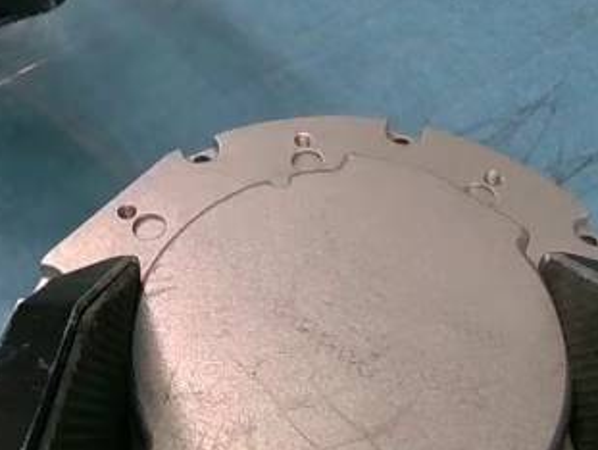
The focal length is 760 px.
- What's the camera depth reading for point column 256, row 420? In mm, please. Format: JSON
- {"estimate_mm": 87}
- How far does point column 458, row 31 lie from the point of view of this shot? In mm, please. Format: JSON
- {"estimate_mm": 209}
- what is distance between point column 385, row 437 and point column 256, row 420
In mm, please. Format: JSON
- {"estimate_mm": 14}
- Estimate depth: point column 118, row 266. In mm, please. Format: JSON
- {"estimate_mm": 97}
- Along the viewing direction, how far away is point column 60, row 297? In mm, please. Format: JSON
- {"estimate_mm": 85}
